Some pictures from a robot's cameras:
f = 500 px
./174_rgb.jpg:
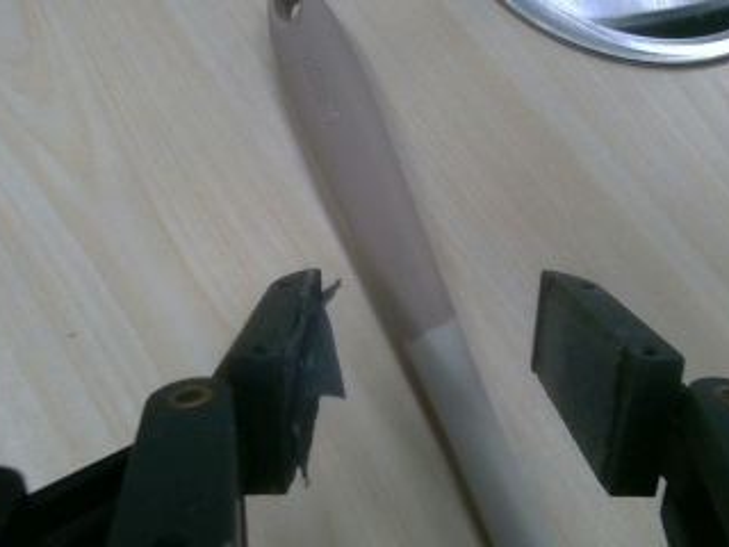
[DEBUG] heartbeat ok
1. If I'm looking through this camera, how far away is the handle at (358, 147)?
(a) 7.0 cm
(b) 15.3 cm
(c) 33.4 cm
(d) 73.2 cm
(b)
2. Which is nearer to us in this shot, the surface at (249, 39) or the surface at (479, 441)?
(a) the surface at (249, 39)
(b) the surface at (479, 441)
(b)
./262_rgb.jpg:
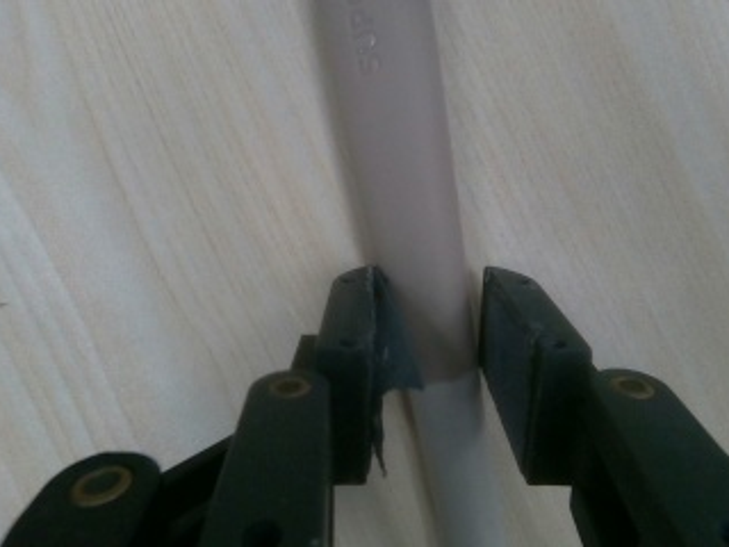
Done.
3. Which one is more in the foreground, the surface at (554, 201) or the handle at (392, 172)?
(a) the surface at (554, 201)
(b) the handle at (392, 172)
(b)
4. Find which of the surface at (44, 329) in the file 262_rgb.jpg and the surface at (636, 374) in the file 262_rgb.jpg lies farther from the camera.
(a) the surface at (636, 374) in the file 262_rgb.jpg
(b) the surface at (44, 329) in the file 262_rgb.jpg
(b)
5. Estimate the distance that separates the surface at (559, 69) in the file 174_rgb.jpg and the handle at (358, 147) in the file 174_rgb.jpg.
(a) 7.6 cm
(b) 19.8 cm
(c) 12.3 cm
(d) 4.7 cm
(a)
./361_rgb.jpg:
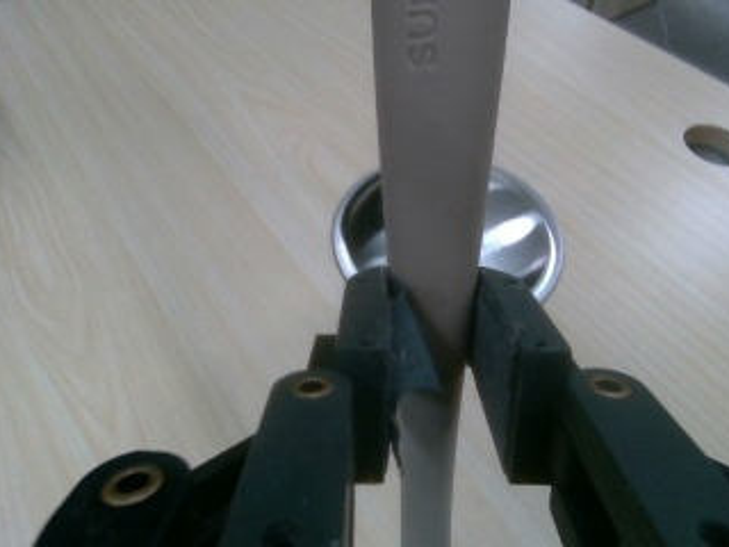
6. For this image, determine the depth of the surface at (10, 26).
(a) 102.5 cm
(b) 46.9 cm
(b)
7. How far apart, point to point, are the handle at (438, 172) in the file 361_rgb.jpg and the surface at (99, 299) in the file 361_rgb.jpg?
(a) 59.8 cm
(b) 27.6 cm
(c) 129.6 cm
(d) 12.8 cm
(b)
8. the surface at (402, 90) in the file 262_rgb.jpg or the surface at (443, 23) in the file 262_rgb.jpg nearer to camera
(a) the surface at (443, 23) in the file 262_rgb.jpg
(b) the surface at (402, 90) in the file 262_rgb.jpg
(b)
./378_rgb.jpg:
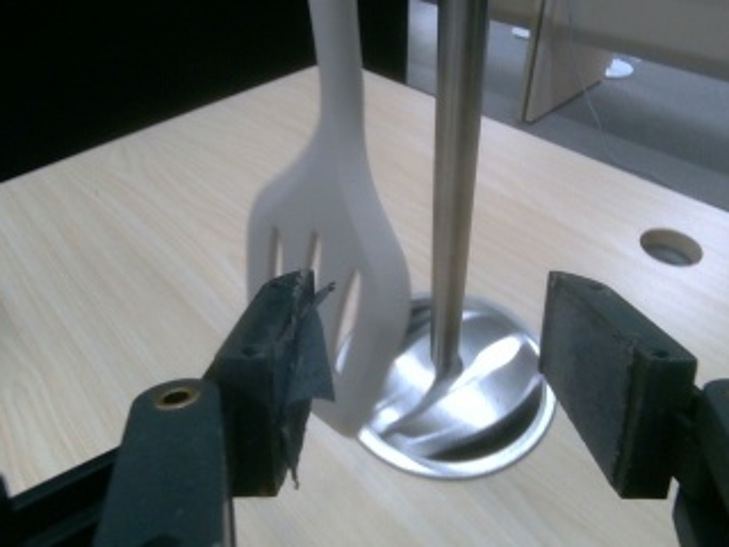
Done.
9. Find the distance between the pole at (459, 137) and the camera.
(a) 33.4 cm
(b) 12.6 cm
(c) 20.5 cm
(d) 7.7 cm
(c)
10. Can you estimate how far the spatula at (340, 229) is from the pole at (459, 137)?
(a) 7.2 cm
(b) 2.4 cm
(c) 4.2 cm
(a)
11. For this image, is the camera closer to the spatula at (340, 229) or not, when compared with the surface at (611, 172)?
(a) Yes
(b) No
(a)
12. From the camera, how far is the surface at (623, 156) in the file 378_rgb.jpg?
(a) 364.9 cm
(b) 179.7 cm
(b)
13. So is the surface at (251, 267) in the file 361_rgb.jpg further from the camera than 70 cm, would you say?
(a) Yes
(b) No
(b)
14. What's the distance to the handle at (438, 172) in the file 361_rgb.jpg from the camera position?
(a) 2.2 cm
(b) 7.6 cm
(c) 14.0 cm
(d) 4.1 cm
(b)
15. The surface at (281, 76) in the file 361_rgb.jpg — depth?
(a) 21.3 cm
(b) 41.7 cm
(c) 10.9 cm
(b)
